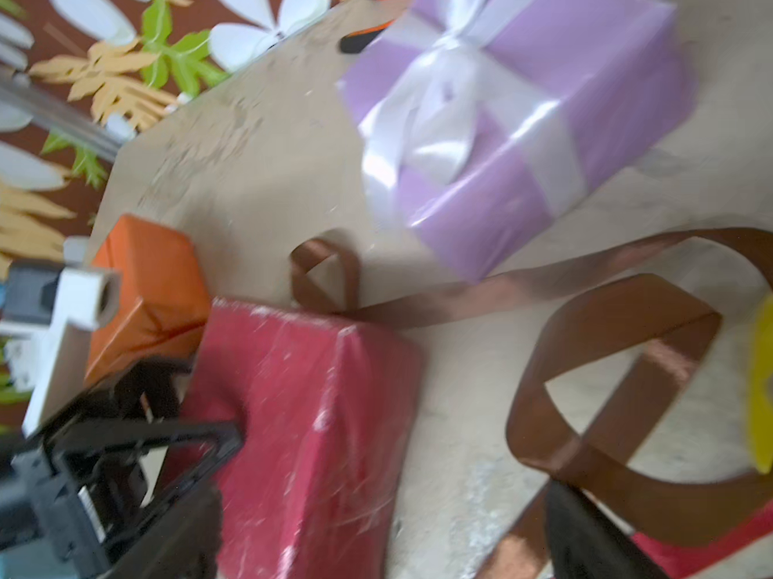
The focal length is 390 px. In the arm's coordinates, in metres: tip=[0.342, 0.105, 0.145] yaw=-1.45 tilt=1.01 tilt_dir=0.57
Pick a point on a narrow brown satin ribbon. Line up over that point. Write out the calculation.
Narrow brown satin ribbon: pixel (729, 499)
Where the gripper would land: (534, 482)
Error right in the image ≈ 0.076 m
Error up in the image ≈ -0.003 m
Image right, in the arm's axes = (cos(yaw), sin(yaw)) = (cos(-1.45), sin(-1.45)) = (0.121, -0.993)
Image up, in the arm's axes = (-sin(yaw), cos(yaw)) = (0.993, 0.121)
Move = error right · image right + error up · image up = 0.076 · (0.121, -0.993) + (-0.003) · (0.993, 0.121) = (0.006, -0.076) m
Goal = tip + move = (0.342, 0.105) + (0.006, -0.076) = (0.348, 0.029) m
Distance to move = √(0.006² + (-0.076)²) = 0.076 m
Lined up to begin with (within 0.02 m)? 0.076 ≥ 0.02, so no
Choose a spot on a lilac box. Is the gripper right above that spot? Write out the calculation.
Lilac box: pixel (590, 43)
Where the gripper would land: (534, 482)
Error right in the image ≈ 0.066 m
Error up in the image ≈ 0.156 m
Image right, in the arm's axes = (cos(yaw), sin(yaw)) = (cos(-1.45), sin(-1.45)) = (0.121, -0.993)
Image up, in the arm's axes = (-sin(yaw), cos(yaw)) = (0.993, 0.121)
Move = error right · image right + error up · image up = 0.066 · (0.121, -0.993) + 0.156 · (0.993, 0.121) = (0.163, -0.047) m
Goal = tip + move = (0.342, 0.105) + (0.163, -0.047) = (0.505, 0.058) m
Distance to move = √(0.163² + (-0.047)²) = 0.170 m
Lined up (within 0.02 m)? 0.170 ≥ 0.02, so no
